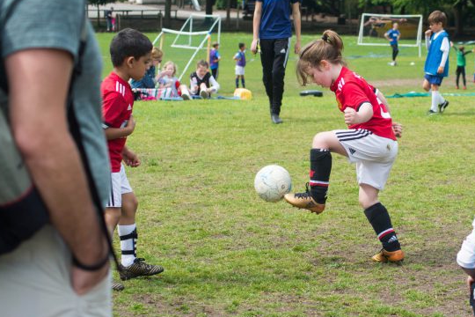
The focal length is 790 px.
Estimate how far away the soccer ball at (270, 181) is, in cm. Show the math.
Edge pixels: (253, 183), (291, 183)
Real size ≈ 29.5 cm
Apparent size = 291 - 253 = 38 px
Distance = focal length × real size / apparent size = 790 × 29.5 / 38 = 613.3 cm
